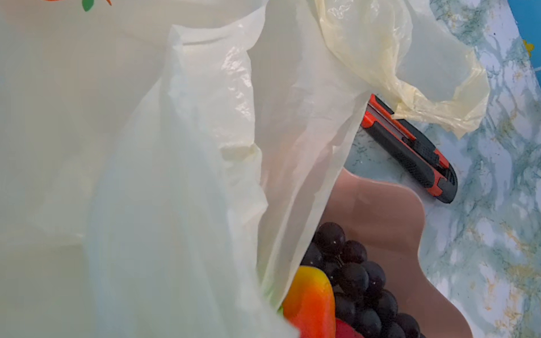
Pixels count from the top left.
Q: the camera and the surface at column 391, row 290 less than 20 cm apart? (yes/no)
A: no
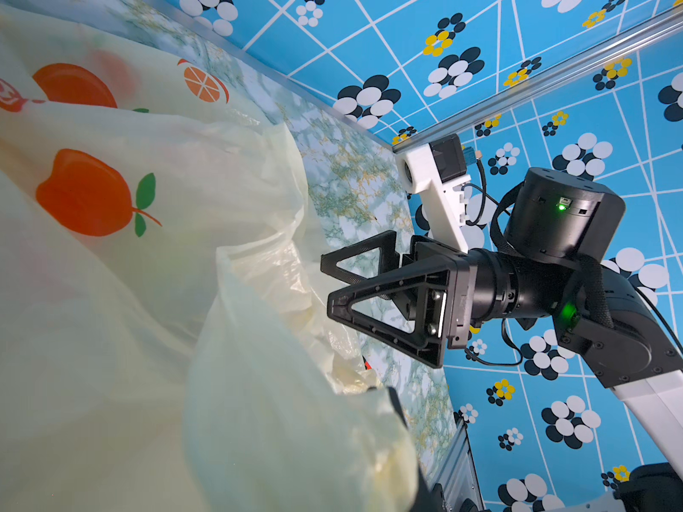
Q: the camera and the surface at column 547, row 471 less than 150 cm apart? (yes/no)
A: yes
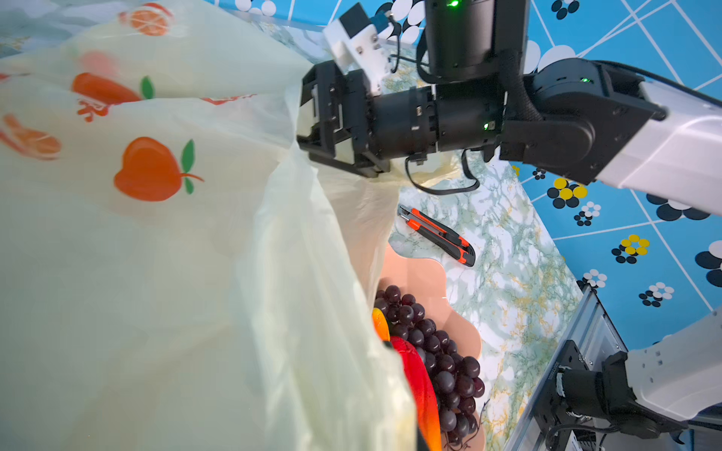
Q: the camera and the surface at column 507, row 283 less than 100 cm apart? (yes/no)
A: yes
